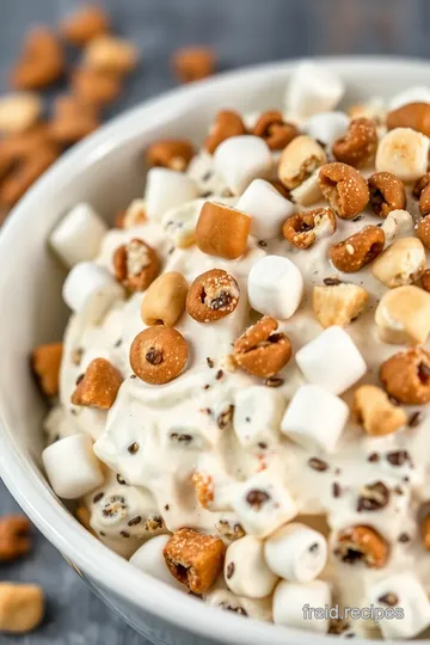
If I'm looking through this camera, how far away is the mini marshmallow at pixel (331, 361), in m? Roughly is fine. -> 0.28 metres
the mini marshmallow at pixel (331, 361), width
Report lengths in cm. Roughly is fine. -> 1 centimetre
